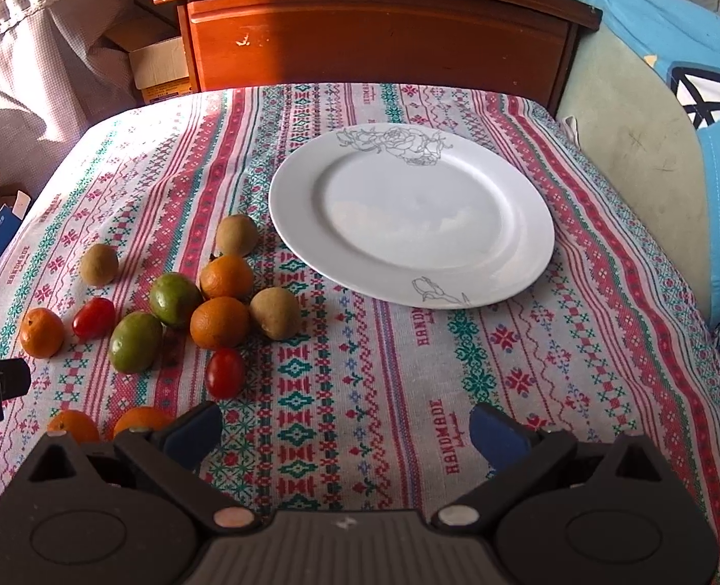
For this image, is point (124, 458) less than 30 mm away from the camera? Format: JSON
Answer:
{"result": false}
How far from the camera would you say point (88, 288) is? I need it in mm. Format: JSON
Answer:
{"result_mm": 217}
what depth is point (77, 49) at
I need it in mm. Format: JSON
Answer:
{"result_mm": 349}
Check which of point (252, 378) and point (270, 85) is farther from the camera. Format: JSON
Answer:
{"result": "point (270, 85)"}
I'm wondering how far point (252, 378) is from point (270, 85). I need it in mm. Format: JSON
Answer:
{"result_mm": 329}
